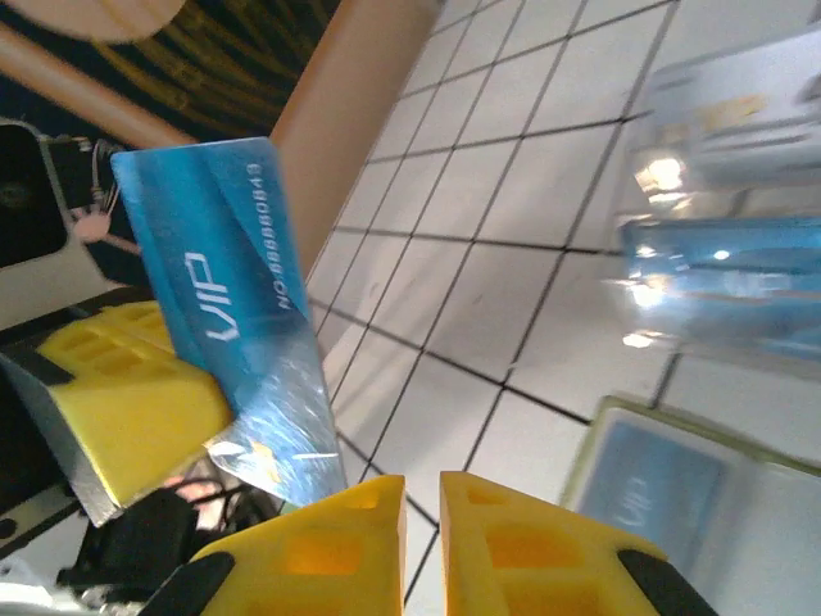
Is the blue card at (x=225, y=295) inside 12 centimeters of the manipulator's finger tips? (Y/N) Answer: Y.
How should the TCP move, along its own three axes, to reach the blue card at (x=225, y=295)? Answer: Left by 4.1 centimeters, up by 2.8 centimeters, forward by 2.9 centimeters.
